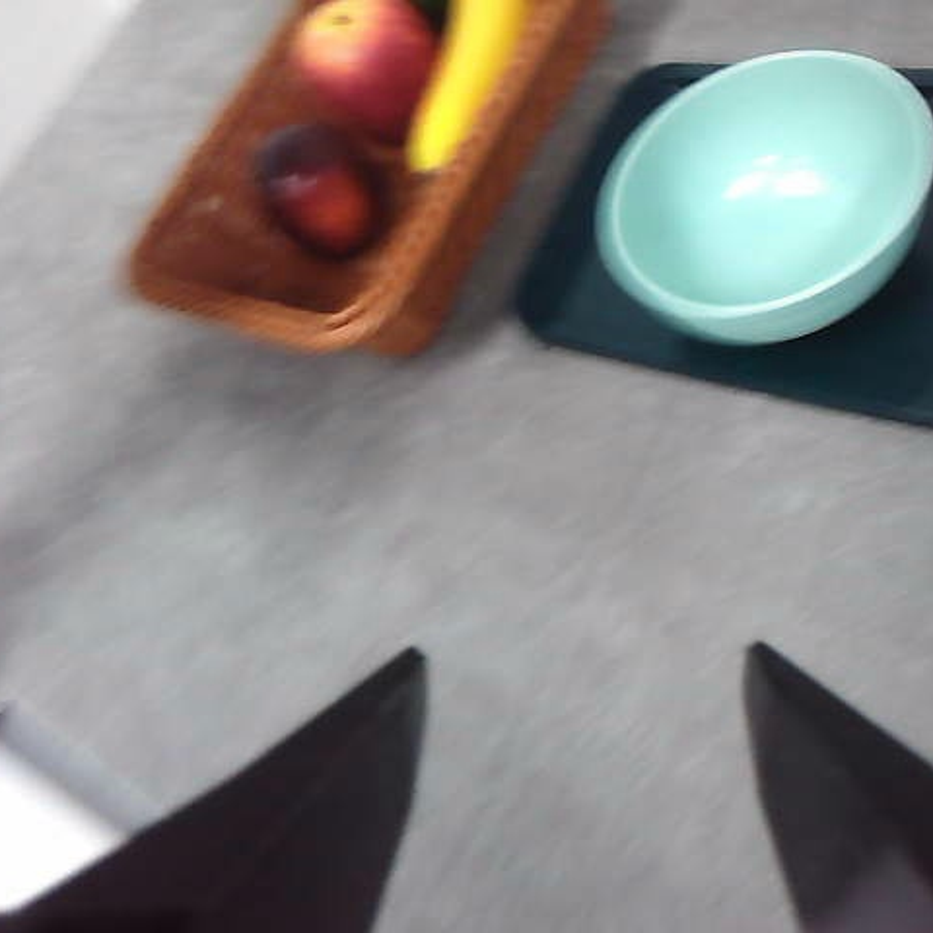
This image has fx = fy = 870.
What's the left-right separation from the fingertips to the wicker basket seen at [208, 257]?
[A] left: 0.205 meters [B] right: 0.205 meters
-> A
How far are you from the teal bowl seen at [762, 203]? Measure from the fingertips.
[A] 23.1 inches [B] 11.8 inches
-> B
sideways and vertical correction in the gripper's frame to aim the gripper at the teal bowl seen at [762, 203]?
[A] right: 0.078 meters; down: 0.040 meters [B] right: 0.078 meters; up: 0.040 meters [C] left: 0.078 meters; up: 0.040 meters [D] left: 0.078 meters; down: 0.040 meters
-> B
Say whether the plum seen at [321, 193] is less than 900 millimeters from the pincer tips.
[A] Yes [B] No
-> A
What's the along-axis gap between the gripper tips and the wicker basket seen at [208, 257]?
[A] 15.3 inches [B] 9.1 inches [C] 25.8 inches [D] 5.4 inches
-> A
